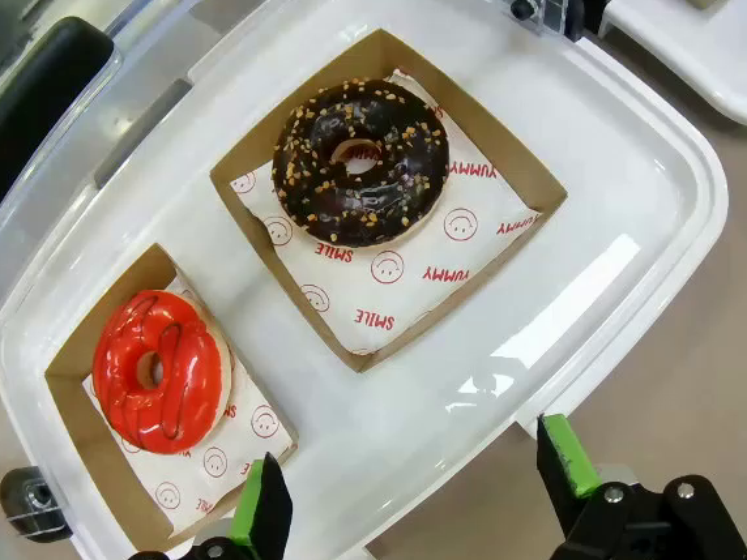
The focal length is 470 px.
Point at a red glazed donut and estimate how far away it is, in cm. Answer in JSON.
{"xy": [166, 415], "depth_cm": 23.1}
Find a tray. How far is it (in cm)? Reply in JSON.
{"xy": [389, 431], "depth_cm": 23.6}
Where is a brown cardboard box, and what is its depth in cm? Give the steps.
Position in the image: (380, 52)
Endpoints: (280, 281), (481, 107)
Size in the image = √((481 - 280)² + (281 - 107)²) = 266 px
True size ≈ 13.5 cm
Depth = focal length · true size / size in the image = 470 · 13.5 / 266 = 23.9 cm
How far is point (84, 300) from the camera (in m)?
0.294
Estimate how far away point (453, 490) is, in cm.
23.2
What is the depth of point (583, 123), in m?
0.227
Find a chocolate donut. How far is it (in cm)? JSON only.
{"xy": [345, 209], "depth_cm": 22.3}
